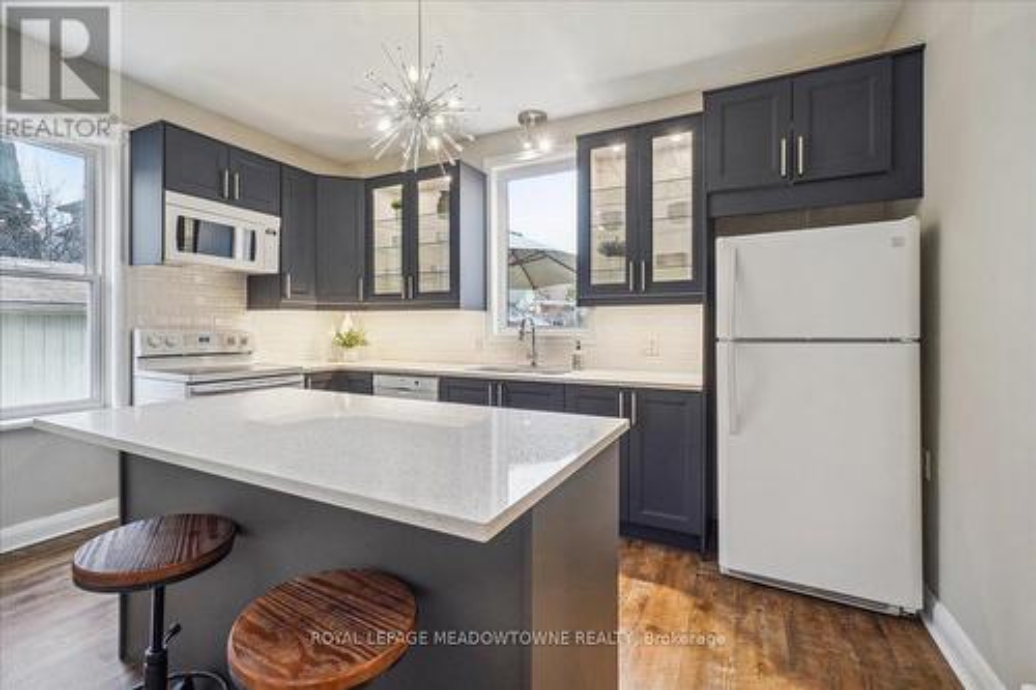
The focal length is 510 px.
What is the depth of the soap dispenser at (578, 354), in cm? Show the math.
Edge pixels: (577, 337), (576, 371)
Actual size ≈ 23.2 cm
Size in pixels = √((577 - 576)² + (371 - 337)²) = 34 px
Distance = focal length × actual size / size in pixels = 510 × 23.2 / 34 = 348.0 cm
